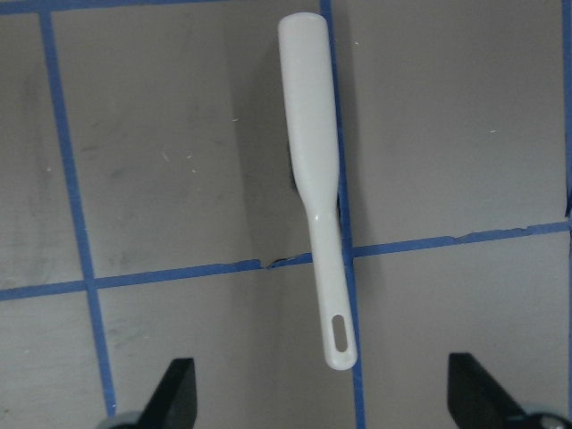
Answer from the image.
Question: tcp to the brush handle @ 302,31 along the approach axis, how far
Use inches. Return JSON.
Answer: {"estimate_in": 6.9}

